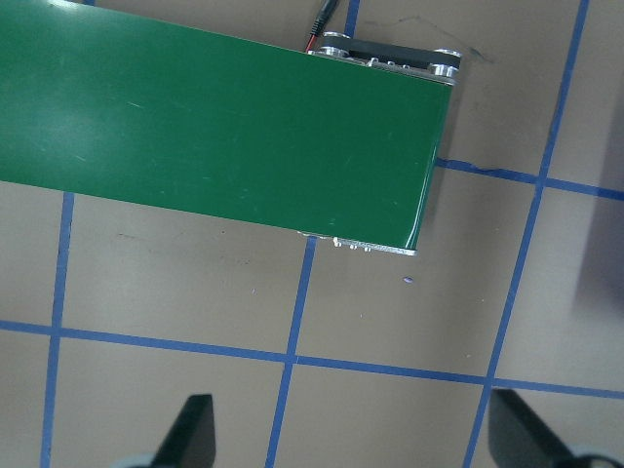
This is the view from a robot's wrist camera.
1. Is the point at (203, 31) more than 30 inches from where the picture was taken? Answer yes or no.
no
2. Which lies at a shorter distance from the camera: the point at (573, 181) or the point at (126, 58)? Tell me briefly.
Closer: the point at (126, 58)
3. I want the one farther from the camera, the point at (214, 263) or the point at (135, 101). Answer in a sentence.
The point at (214, 263) is deeper.
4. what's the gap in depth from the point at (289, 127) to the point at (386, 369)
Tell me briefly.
5.2 inches farther.
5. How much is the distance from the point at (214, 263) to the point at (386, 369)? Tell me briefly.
Best guess: 9.0 inches.
